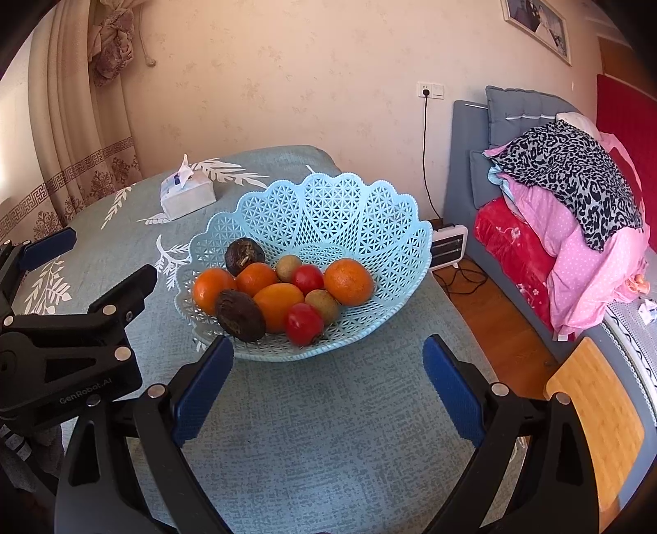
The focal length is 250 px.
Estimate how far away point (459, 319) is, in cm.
18.7
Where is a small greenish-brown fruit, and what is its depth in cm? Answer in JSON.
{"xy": [320, 299], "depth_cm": 18.4}
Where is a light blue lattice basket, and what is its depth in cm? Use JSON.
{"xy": [325, 219], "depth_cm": 27.7}
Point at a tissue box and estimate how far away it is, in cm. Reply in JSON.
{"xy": [179, 199], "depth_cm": 35.4}
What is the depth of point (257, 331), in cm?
16.0
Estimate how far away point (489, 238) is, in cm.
111.0
